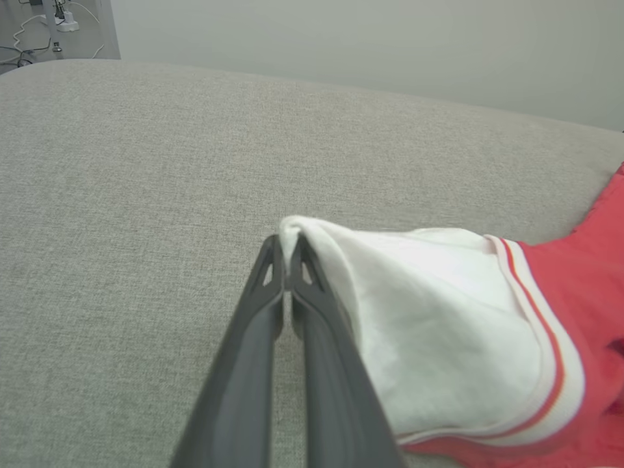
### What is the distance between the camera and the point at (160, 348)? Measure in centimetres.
About 14.4 cm.

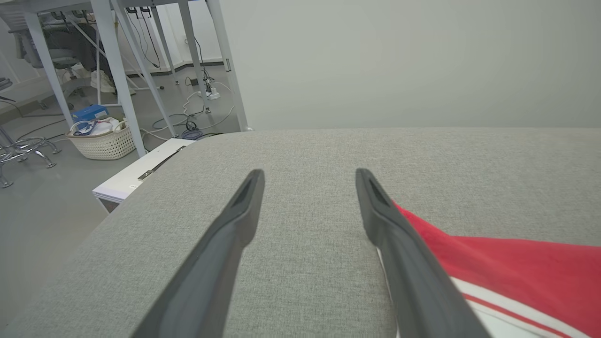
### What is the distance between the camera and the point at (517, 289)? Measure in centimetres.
About 15.7 cm.

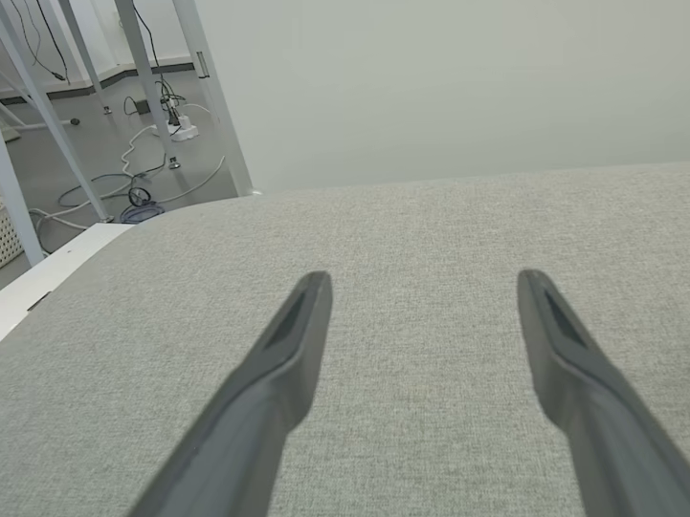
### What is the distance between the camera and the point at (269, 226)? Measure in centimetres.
About 41.5 cm.

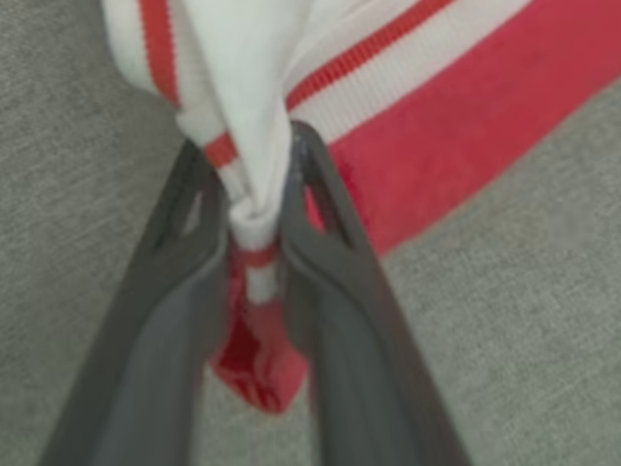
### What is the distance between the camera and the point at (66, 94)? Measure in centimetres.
About 13.6 cm.

